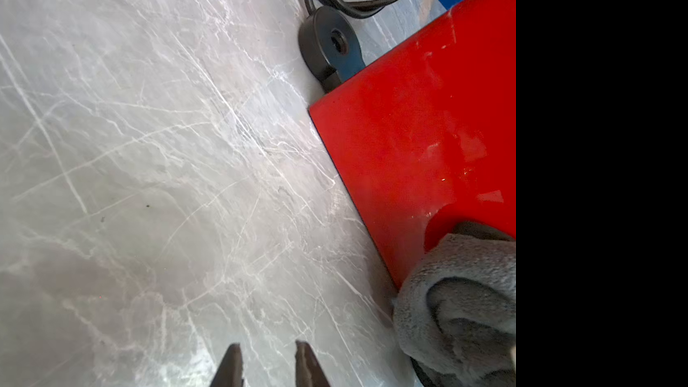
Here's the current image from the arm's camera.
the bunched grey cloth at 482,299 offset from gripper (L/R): Right by 0.13 m
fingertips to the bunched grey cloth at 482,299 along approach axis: 0.06 m
